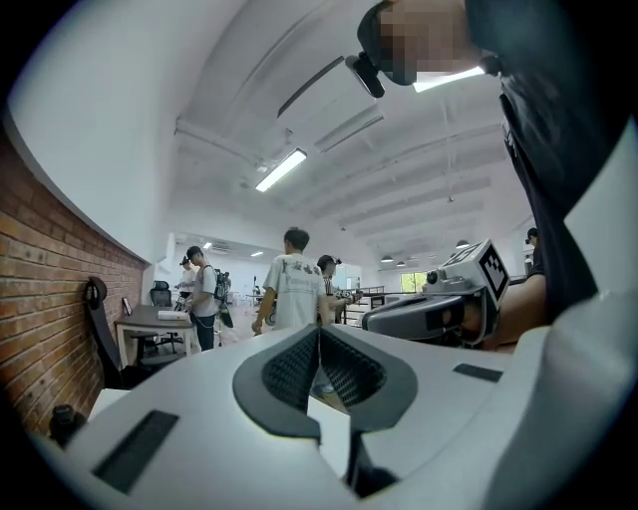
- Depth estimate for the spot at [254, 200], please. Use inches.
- The spot at [254, 200] sits about 141 in away.
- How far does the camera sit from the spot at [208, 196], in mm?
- 2732 mm from the camera.
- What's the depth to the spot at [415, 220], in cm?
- About 487 cm from the camera.
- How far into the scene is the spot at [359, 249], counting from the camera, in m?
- Looks like 6.76 m.
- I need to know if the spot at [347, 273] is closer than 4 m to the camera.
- no
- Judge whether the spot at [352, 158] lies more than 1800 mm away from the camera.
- yes
